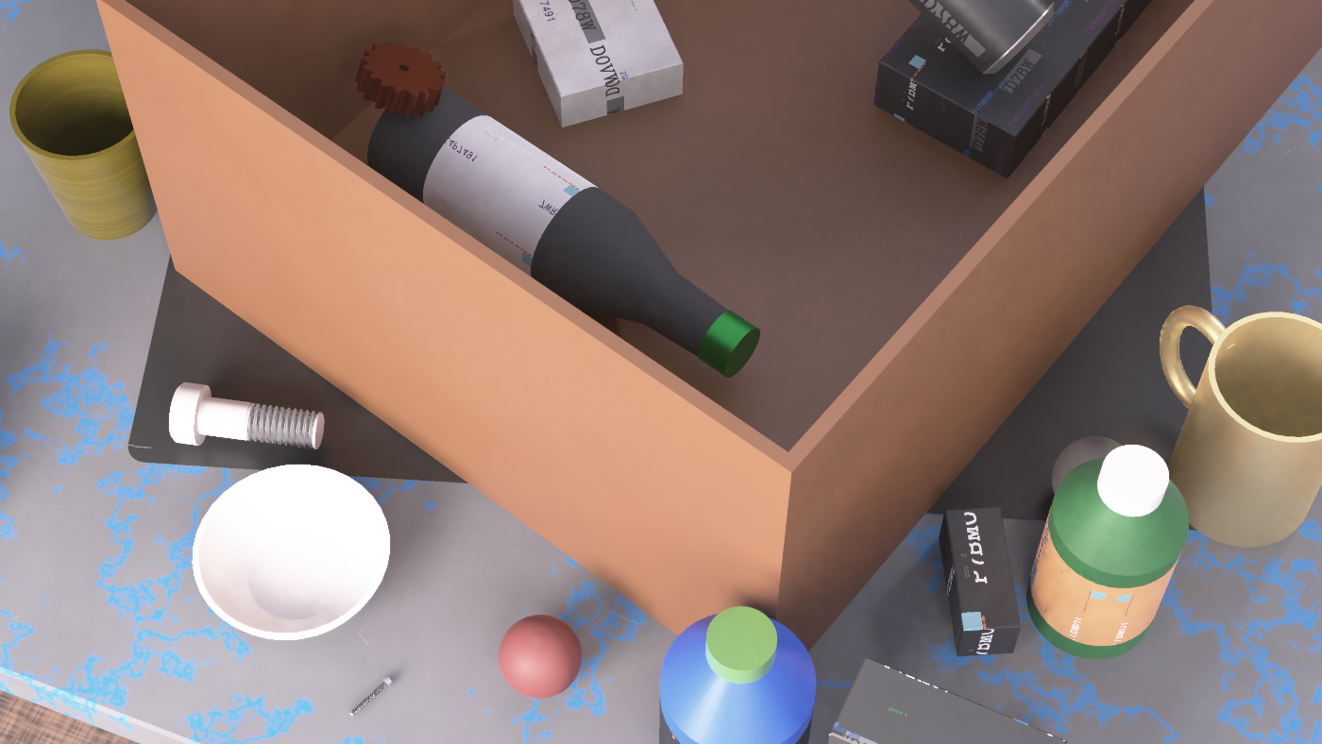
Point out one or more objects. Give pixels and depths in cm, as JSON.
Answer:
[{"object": "bottle", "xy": [737, 683], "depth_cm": 99.7}, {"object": "ball", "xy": [540, 656], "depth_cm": 110.3}]

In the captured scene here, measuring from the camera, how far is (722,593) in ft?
3.536

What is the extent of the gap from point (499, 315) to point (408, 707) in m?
0.218

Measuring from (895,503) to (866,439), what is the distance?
0.386 ft

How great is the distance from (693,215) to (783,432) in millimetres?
145

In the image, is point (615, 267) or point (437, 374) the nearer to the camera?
point (437, 374)

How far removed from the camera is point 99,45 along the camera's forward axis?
1348 mm

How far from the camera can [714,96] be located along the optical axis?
4.352 feet

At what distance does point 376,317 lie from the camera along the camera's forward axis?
1.123m

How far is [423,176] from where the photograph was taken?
1239mm

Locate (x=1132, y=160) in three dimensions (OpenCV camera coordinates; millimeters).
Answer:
(226, -101, 1127)

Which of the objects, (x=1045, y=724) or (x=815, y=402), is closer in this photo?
(x=1045, y=724)

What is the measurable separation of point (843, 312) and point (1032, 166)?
14.6 cm

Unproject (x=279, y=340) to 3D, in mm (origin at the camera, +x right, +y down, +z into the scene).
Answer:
(-200, -17, 1234)

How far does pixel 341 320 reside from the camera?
115.6cm

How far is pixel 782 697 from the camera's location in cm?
101.1

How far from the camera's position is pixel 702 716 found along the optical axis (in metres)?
1.011

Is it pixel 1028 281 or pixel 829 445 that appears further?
pixel 1028 281
